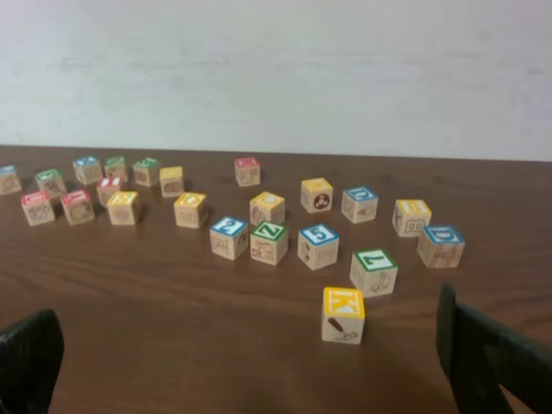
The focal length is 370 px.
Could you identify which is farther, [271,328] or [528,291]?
[528,291]

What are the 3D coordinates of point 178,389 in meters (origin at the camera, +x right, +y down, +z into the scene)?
(-0.070, 0.131, 0.263)

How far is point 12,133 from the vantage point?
65.7 cm

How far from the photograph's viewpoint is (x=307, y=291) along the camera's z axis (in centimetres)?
35.2

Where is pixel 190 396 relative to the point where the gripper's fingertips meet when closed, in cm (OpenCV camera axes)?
(-5.2, 10.0, 16.5)

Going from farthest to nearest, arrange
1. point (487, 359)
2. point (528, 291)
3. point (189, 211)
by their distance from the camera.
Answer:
point (189, 211) → point (528, 291) → point (487, 359)

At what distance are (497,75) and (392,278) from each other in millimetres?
382

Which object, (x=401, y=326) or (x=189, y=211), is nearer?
(x=401, y=326)

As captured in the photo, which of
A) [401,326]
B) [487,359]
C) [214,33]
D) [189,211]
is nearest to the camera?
[487,359]

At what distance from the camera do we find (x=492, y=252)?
409mm

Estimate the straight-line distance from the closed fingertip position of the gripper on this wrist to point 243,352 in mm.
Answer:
214

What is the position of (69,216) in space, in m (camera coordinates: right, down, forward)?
(-0.250, 0.012, 0.430)

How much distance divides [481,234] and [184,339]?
343 millimetres

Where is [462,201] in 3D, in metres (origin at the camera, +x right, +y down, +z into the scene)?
(0.237, -0.007, 0.498)

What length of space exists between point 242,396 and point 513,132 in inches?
21.84

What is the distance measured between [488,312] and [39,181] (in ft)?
1.759

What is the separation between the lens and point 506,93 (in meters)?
0.559

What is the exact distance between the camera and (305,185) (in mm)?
466

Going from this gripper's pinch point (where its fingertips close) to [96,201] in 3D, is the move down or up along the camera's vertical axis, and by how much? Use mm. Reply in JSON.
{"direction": "up", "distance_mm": 41}

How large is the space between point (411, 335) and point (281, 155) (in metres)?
0.375

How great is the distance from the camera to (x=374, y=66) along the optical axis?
0.551 meters

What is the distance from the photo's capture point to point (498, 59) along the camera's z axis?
53.7 centimetres

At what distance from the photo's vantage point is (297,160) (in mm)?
606

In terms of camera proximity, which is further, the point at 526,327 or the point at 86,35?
the point at 86,35

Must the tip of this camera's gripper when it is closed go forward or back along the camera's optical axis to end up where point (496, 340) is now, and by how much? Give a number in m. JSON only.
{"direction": "back", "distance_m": 0.018}

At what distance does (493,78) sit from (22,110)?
76.8cm

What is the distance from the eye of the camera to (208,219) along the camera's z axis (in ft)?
1.490
